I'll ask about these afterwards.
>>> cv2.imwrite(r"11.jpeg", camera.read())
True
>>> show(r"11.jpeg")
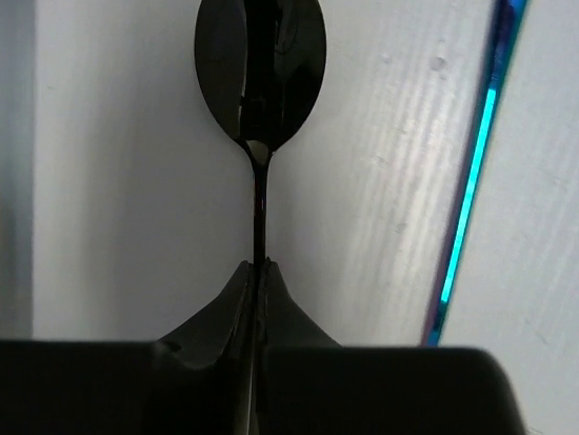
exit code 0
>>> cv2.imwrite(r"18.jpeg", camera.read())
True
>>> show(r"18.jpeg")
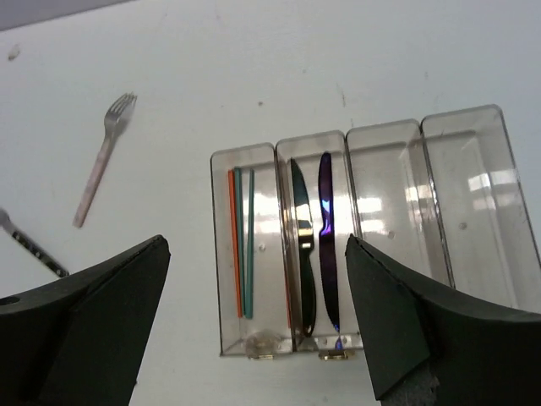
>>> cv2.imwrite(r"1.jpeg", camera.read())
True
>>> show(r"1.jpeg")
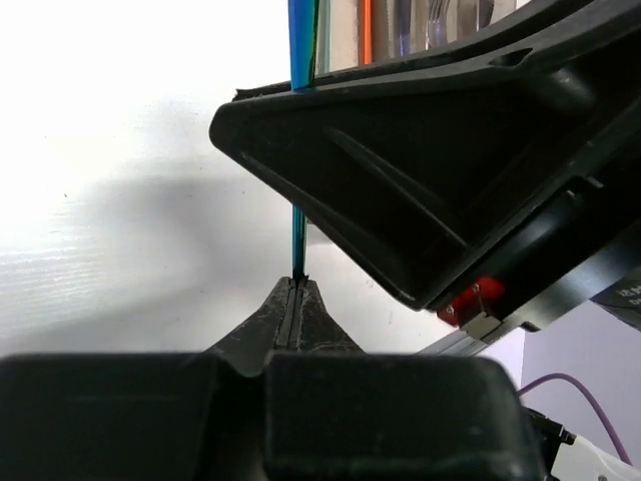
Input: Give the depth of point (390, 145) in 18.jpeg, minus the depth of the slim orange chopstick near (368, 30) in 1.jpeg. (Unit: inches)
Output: 3.3
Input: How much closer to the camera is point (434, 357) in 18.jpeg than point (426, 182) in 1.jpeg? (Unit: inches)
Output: 1.4
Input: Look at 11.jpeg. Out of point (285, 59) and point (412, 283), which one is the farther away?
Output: point (412, 283)
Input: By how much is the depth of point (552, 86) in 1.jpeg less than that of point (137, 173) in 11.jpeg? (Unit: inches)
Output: 2.5
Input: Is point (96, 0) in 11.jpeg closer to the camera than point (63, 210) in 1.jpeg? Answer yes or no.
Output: Yes
